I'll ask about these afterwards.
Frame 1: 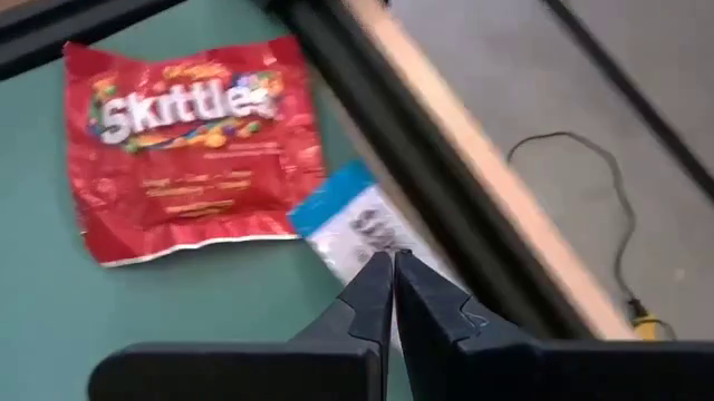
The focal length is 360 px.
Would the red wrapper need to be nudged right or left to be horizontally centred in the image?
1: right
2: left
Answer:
1
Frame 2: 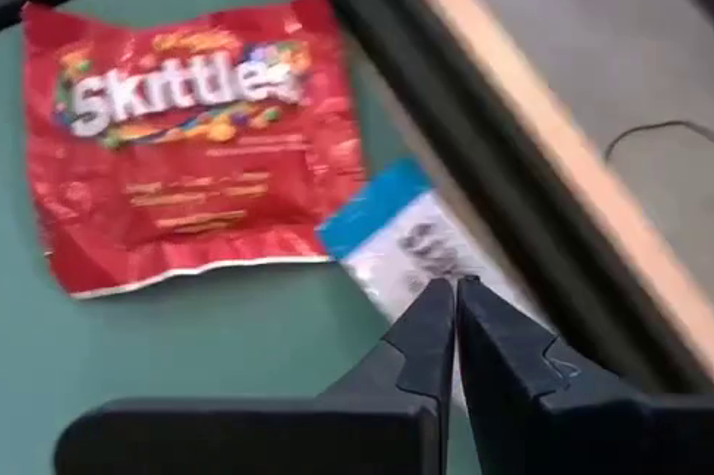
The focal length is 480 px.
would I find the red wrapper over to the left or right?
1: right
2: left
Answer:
2
